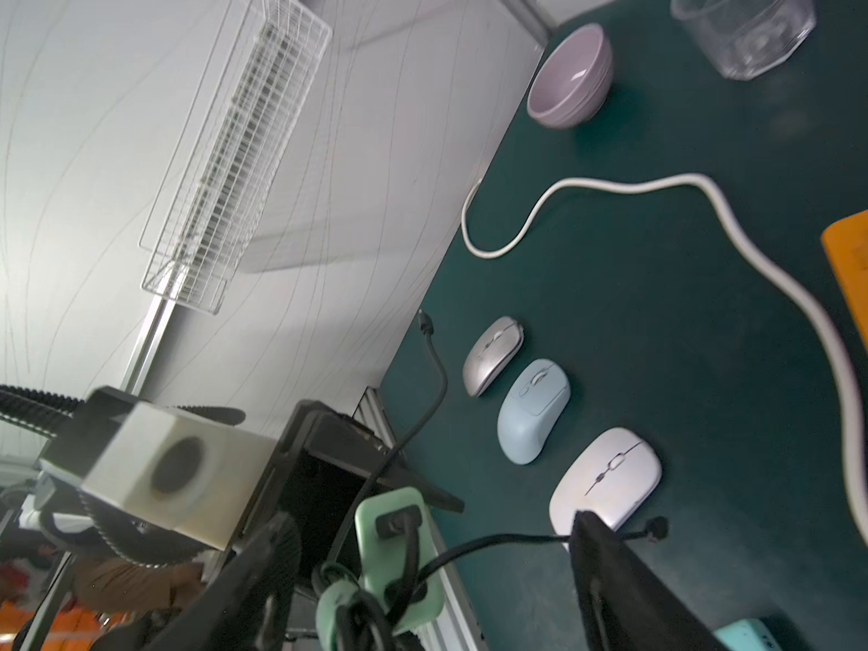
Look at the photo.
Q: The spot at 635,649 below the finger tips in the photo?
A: Yep.
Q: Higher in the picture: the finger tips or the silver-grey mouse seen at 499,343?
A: In the picture, the silver-grey mouse seen at 499,343 appears higher than the finger tips.
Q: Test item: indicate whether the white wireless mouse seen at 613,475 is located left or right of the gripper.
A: The white wireless mouse seen at 613,475? right.
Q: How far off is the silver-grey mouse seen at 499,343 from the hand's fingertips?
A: Around 0.388 m to the silver-grey mouse seen at 499,343.
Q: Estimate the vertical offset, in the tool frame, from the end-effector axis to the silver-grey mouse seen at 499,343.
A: The up/down offset of the silver-grey mouse seen at 499,343 from the tool axis, in the gripper's frame, is 0.144 m down.
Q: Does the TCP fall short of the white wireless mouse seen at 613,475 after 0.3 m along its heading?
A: Nope
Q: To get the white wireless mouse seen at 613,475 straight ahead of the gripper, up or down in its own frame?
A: To aim directly at the white wireless mouse seen at 613,475, the end effector must shift, in its own frame, down.
